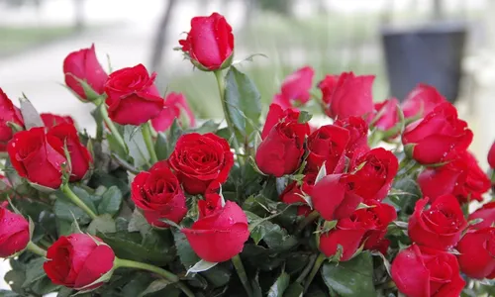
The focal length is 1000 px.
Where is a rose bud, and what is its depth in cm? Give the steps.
Position in the image: (437, 136)
Edges: (406, 149), (465, 122)
Size in pixels = √((465 - 406)² + (149 - 122)²) = 65 px
True size ≈ 5.2 cm
Depth = focal length · true size / size in pixels = 1000 · 5.2 / 65 = 80.0 cm
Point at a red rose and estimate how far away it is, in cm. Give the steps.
Position in the image: (455, 179)
Edges: (418, 182), (488, 178)
Size in pixels = √((488 - 418)² + (182 - 178)²) = 70 px
True size ≈ 5.8 cm
Depth = focal length · true size / size in pixels = 1000 · 5.8 / 70 = 82.9 cm
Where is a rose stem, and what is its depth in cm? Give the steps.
Position in the image: (226, 112)
Edges: (216, 70), (241, 163)
Size in pixels = √((241 - 216)² + (163 - 70)²) = 96 px
True size ≈ 7.9 cm
Depth = focal length · true size / size in pixels = 1000 · 7.9 / 96 = 82.3 cm
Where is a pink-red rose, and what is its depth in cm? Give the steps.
Position in the image: (201, 161)
Edges: (175, 173), (230, 148)
Size in pixels = √((230 - 175)² + (173 - 148)²) = 60 px
True size ≈ 4.4 cm
Depth = focal length · true size / size in pixels = 1000 · 4.4 / 60 = 73.3 cm
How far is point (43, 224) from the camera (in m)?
0.842
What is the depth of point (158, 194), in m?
0.715
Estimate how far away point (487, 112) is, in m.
2.634
